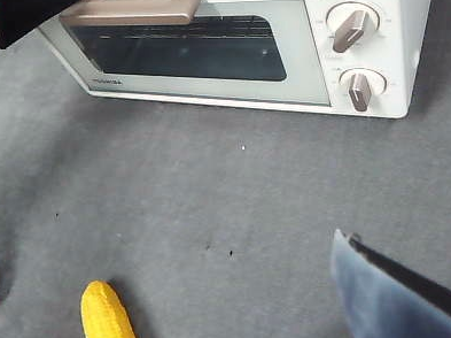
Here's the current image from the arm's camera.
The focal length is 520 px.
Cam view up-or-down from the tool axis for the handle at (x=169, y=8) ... up
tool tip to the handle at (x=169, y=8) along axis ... 31 centimeters
